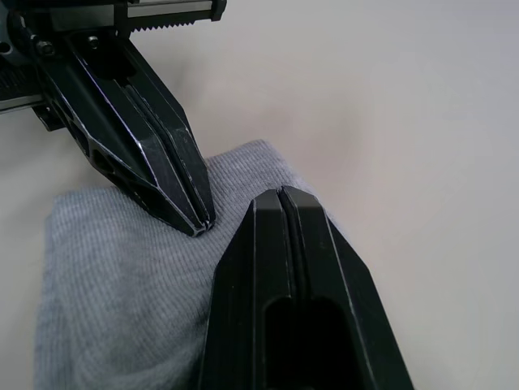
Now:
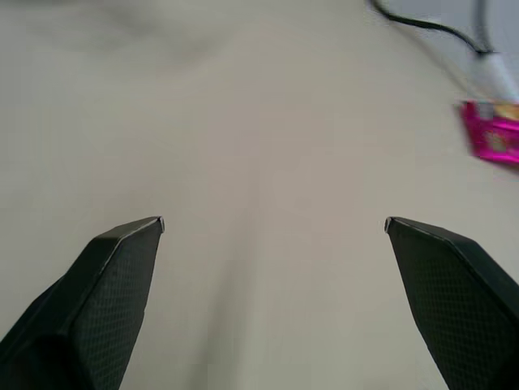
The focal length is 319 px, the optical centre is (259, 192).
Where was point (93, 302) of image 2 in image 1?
on the gripper
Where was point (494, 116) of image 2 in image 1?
out of view
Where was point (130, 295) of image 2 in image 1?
on the gripper
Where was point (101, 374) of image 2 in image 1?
on the gripper
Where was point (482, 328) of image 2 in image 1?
on the gripper
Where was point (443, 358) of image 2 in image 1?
on the gripper
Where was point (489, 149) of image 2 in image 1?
out of view
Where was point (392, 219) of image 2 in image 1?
on the gripper
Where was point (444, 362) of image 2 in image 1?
on the gripper
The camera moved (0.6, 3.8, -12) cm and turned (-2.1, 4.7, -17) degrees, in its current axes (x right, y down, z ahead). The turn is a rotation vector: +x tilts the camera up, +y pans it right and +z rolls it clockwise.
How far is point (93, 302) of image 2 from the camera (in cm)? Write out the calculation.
In image 1: it moves with the camera, so can't triangulate
Depth by eye ~ 6.0 cm
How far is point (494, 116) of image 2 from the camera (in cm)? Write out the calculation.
In image 1: out of view, so can't triangulate
Depth by eye ~ 44.2 cm
